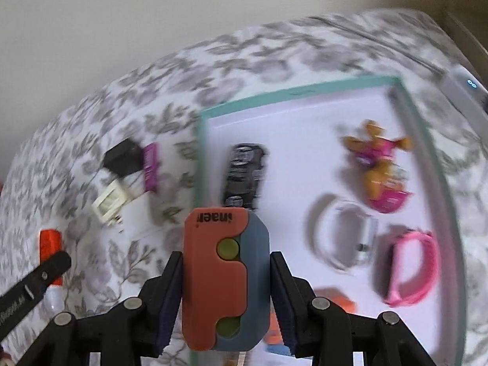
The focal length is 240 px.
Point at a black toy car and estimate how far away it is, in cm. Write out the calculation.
Location: (246, 166)
Endpoints: (227, 172), (261, 178)
Apparent size = √((261 - 227)² + (178 - 172)²) = 35 px
Physical size ≈ 3.3 cm
Distance = focal length × physical size / apparent size = 240 × 3.3 / 35 = 22.6 cm
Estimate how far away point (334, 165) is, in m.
0.21
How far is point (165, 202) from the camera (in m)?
0.28
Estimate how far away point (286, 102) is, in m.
0.25
